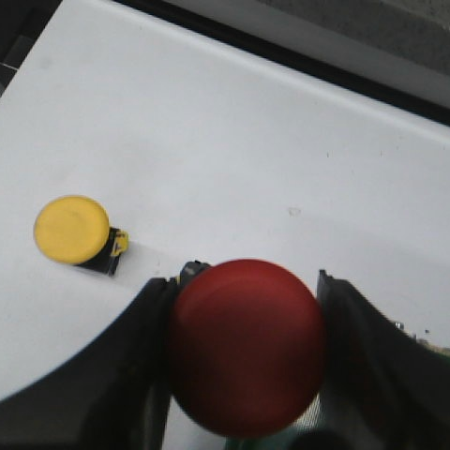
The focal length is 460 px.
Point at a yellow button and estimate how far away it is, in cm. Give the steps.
Position in the image: (71, 227)
Edge pixels: (34, 230), (109, 230)
Size in the image = 109 − 34 = 75 px
Actual size ≈ 3.7 cm
Distance = focal length × actual size / size in the image = 460 × 3.7 / 75 = 22.7 cm
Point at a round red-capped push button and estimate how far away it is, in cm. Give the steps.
Position in the image: (247, 337)
Edge pixels: (167, 348), (324, 348)
Size in the image = 324 − 167 = 157 px
Actual size ≈ 3.6 cm
Distance = focal length × actual size / size in the image = 460 × 3.6 / 157 = 10.5 cm
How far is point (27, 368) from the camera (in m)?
0.286
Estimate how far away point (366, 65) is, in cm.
35.4
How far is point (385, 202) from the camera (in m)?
0.349
